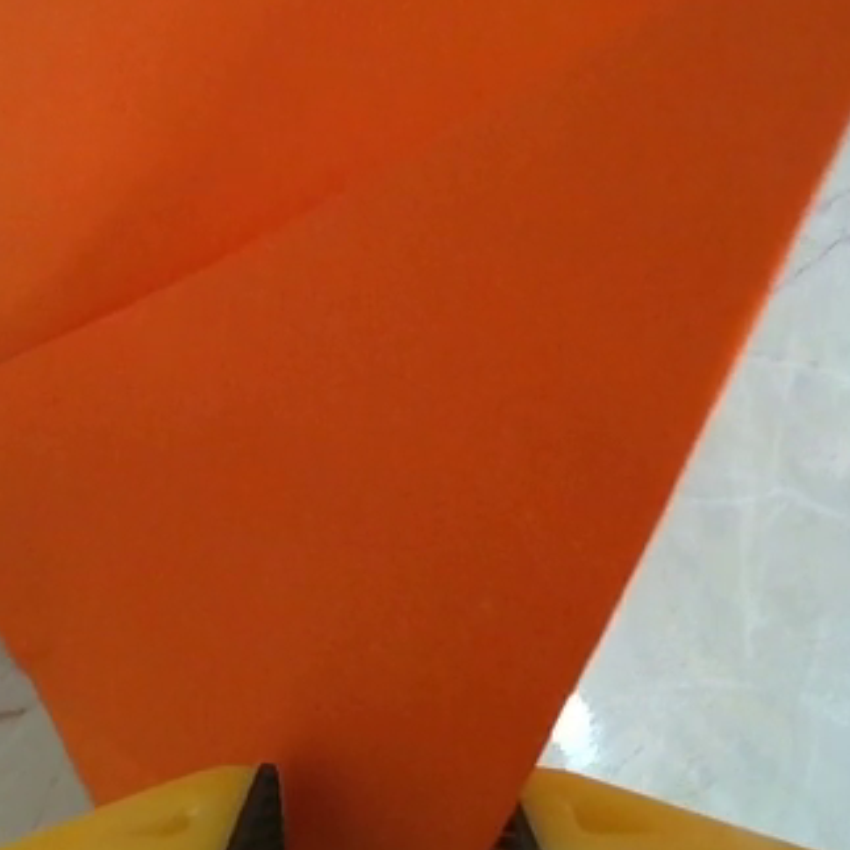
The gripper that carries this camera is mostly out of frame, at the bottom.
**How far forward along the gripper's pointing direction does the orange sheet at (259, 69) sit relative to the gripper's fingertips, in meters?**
Approximately 0.029 m.

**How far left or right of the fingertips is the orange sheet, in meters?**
That's 0.011 m to the left.

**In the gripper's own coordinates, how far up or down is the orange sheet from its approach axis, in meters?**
0.061 m up in the wrist view.

